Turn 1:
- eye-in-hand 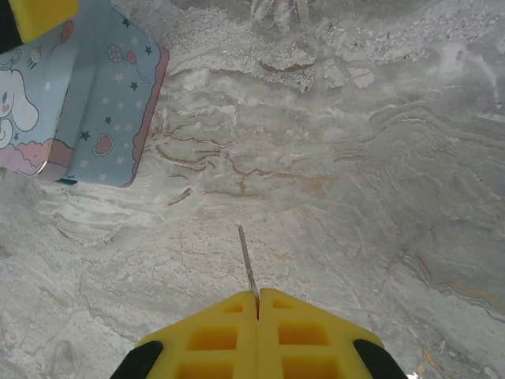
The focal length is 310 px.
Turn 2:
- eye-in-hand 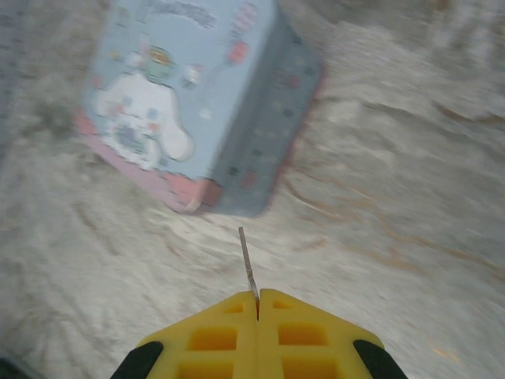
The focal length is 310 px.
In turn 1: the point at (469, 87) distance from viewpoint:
16.1 cm
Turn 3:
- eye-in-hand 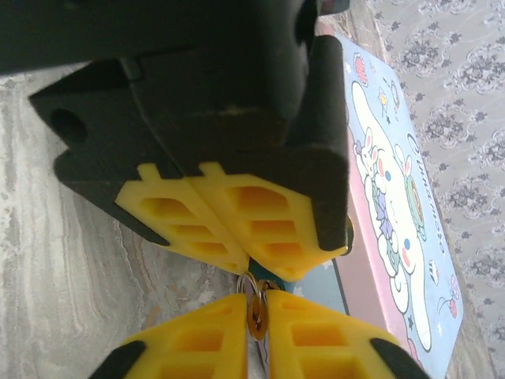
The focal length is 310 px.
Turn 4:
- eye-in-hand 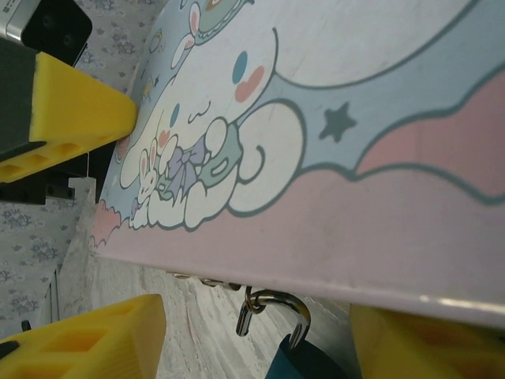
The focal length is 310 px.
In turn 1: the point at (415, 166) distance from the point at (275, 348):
14.2 cm
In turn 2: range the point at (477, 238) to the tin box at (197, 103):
16.6 cm
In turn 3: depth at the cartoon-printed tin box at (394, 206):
15.8 cm
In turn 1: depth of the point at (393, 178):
17.1 cm
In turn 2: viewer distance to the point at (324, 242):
20.2 cm
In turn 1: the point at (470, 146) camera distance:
15.7 cm
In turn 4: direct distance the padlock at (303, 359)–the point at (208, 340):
8.6 cm
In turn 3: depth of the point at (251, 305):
8.9 cm
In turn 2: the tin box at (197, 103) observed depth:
17.8 cm
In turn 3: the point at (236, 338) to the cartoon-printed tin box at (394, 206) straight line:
12.2 cm
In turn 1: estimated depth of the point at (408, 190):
16.7 cm
